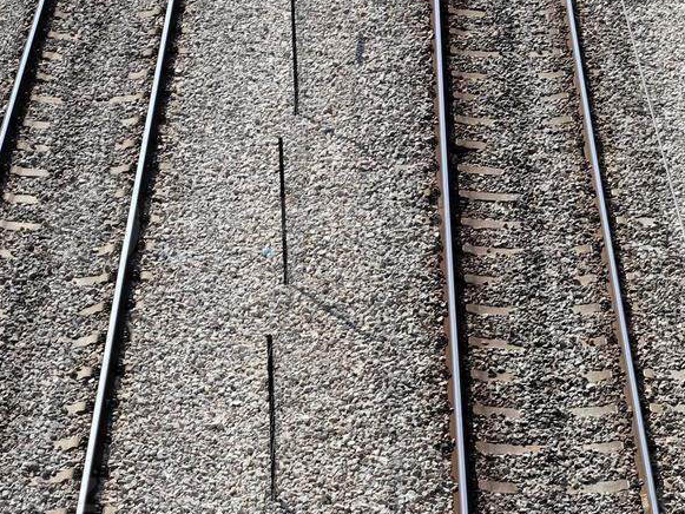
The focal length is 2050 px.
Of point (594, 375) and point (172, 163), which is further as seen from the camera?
point (172, 163)

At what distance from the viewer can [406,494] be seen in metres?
13.3

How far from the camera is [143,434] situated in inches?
552

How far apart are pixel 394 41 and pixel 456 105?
1337mm

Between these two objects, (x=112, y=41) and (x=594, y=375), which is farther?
(x=112, y=41)

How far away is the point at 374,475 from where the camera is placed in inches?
531

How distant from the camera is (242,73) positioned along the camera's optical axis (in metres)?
18.1

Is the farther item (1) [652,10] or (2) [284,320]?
(1) [652,10]

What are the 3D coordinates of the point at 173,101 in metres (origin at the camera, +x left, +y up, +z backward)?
(1.45, 1.34, -17.79)

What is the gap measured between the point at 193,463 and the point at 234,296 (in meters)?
1.99

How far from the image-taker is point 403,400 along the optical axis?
46.5ft

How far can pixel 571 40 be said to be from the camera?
18.2m

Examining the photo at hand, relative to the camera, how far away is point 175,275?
1563cm

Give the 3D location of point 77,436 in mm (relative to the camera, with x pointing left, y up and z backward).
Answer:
(1789, -1216, -14002)

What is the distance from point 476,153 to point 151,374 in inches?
145

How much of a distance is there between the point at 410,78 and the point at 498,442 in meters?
5.10

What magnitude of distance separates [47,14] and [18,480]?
21.9ft

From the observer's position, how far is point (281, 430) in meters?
14.0

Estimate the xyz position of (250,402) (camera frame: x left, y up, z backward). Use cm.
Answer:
(63, -101, -1426)

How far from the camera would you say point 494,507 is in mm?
13110

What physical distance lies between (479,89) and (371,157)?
1.42m
